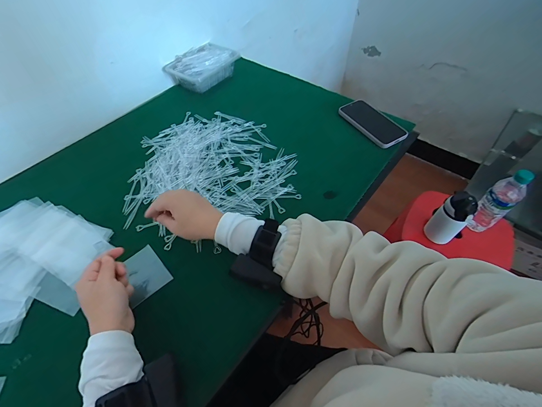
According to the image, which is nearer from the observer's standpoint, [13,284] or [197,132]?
[13,284]

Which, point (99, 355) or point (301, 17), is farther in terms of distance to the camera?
point (301, 17)

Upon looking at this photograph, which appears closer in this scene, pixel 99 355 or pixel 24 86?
pixel 99 355

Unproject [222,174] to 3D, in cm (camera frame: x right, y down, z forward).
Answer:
(-9.8, -5.8, 54.4)

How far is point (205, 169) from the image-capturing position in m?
0.553

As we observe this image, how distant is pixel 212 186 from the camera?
52.8 cm

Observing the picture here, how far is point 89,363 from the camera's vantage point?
304mm

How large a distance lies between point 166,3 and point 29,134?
0.472 meters

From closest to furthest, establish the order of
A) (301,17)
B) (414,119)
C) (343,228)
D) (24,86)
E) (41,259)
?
(343,228) < (41,259) < (24,86) < (301,17) < (414,119)

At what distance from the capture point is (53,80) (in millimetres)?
660

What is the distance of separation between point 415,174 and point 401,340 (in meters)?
1.360

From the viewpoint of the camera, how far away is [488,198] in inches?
27.42

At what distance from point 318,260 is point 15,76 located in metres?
0.798

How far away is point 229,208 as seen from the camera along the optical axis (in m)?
0.500

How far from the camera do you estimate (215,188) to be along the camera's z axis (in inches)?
20.67

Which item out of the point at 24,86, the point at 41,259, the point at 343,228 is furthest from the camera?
the point at 24,86

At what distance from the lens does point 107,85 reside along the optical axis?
2.308 feet

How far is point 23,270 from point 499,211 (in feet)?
3.347

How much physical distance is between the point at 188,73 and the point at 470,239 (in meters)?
1.223

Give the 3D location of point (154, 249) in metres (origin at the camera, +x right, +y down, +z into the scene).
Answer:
(-0.197, 0.078, 0.454)

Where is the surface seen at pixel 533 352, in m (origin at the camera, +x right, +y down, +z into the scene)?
(0.182, 0.103, 0.187)

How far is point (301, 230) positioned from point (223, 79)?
561 mm

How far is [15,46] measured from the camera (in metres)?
0.609
